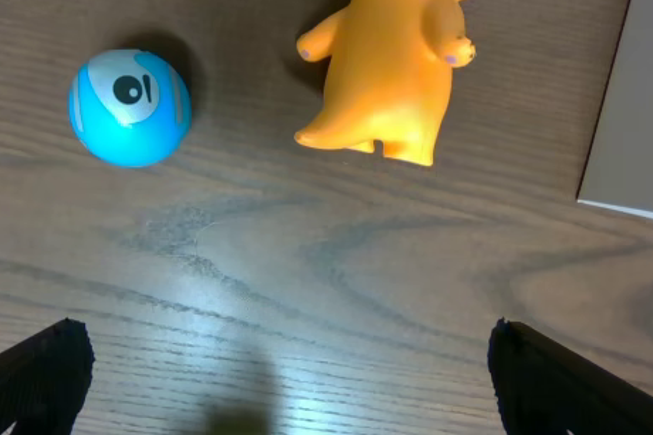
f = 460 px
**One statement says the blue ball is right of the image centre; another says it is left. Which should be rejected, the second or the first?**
the first

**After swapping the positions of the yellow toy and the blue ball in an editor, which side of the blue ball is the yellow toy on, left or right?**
left

